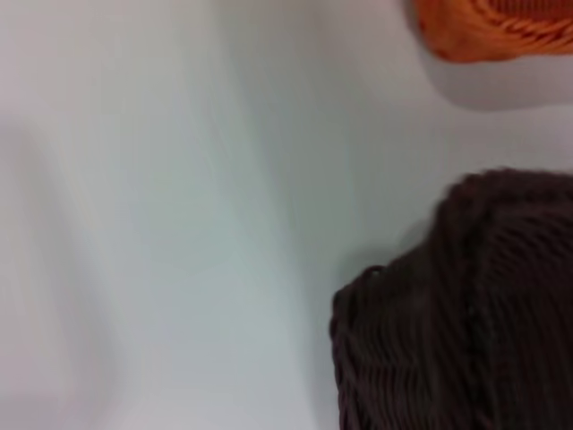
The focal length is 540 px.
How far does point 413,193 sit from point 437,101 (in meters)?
0.060

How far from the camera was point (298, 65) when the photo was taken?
317 mm

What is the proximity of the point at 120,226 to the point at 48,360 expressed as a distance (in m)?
0.075

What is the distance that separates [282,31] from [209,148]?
8.2 centimetres

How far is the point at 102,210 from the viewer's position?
285 mm

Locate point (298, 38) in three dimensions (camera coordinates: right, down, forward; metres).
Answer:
(0.003, -0.104, 0.318)

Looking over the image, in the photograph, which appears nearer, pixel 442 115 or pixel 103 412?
pixel 103 412

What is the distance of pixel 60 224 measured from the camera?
0.917 ft

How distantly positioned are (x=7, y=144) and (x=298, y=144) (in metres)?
0.152

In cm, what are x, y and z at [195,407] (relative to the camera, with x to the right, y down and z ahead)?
(-5.1, 9.9, 28.4)

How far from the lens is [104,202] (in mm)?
285

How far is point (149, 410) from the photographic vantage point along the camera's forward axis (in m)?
0.280

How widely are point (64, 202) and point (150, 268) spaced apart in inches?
2.17

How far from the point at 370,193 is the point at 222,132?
0.093 meters

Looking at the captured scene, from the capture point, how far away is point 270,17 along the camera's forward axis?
315 millimetres

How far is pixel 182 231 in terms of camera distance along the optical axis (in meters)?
0.292

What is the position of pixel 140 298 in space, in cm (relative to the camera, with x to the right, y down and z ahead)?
(-8.0, 4.3, 28.5)

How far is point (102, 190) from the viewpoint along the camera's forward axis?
0.937 ft

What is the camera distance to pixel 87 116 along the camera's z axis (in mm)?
287
